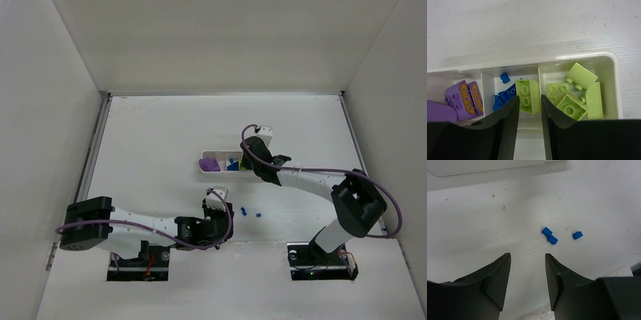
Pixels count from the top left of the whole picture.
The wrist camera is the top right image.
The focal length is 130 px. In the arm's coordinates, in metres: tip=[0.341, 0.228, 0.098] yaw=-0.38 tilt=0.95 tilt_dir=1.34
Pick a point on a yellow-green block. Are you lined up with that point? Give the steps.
Yellow-green block: pixel (527, 87)
Spot straight below the gripper: (534, 96)
Error right in the picture ≈ -0.009 m
Error up in the picture ≈ 0.012 m
Picture right, in the arm's axes = (cos(yaw), sin(yaw)) = (cos(-0.38), sin(-0.38)) = (0.929, -0.371)
Picture up, in the arm's axes = (-sin(yaw), cos(yaw)) = (0.371, 0.929)
Move = error right * picture right + error up * picture up = -0.009 * (0.929, -0.371) + 0.012 * (0.371, 0.929) = (-0.004, 0.014) m
New position = tip + move = (0.341, 0.228) + (-0.004, 0.014) = (0.337, 0.242) m
Distance to move = sqrt((-0.004)^2 + 0.014^2) = 0.015 m
Lined up (within 0.02 m)? 0.015 < 0.02, so yes
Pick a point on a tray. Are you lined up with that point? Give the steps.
Tray: pixel (577, 55)
Spot straight below the gripper: (534, 96)
Error right in the picture ≈ 0.055 m
Error up in the picture ≈ 0.048 m
Picture right, in the arm's axes = (cos(yaw), sin(yaw)) = (cos(-0.38), sin(-0.38)) = (0.929, -0.371)
Picture up, in the arm's axes = (-sin(yaw), cos(yaw)) = (0.371, 0.929)
Move = error right * picture right + error up * picture up = 0.055 * (0.929, -0.371) + 0.048 * (0.371, 0.929) = (0.069, 0.024) m
New position = tip + move = (0.341, 0.228) + (0.069, 0.024) = (0.410, 0.252) m
Distance to move = sqrt(0.069^2 + 0.024^2) = 0.073 m
Lined up (within 0.02 m)? 0.073 >= 0.02, so no
